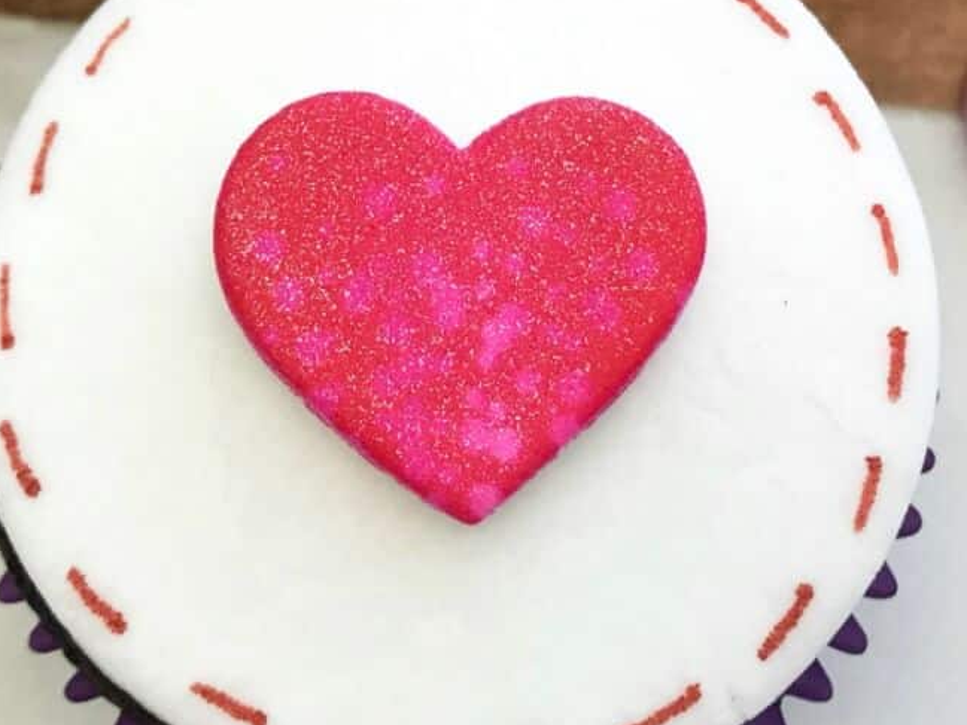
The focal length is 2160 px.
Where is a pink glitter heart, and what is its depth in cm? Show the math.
Location: (456, 276)
Edges: (219, 271), (693, 280)
Size in the image = √((693 - 219)² + (280 - 271)²) = 474 px
Physical size ≈ 3.3 cm
Distance = focal length × physical size / size in the image = 2160 × 3.3 / 474 = 15.0 cm
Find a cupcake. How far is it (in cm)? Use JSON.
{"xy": [447, 352], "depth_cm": 14.8}
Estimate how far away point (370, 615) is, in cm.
14.9
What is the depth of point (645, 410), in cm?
15.2
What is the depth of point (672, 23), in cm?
16.0
